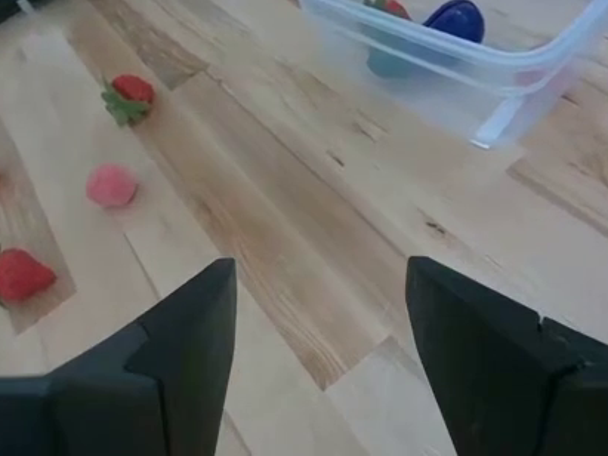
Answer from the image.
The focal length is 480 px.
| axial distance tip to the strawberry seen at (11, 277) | 16.4 cm. |
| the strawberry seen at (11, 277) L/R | Left. |
